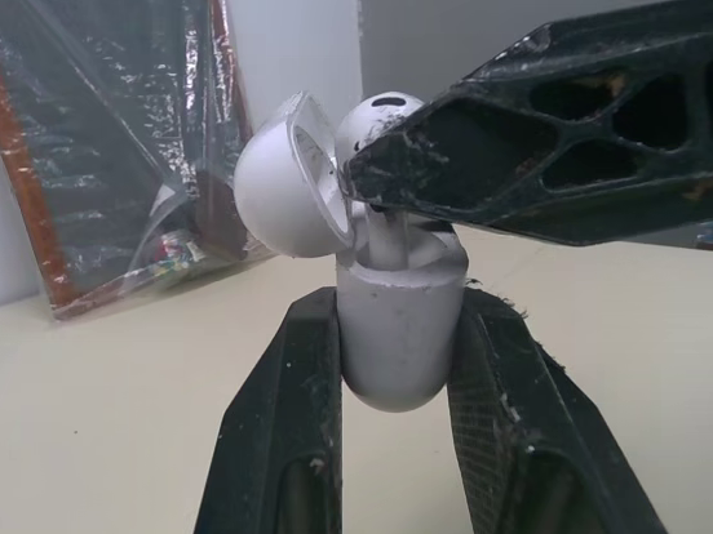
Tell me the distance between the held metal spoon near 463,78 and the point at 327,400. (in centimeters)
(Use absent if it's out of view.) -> absent
Is the white earbud case more remote from the camera than the point at 199,252? (Use absent if it's out of view.) -> no
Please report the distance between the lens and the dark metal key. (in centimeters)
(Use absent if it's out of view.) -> absent
Depth to the point at 349,130, please. (in centimeters) -> 7.6 cm
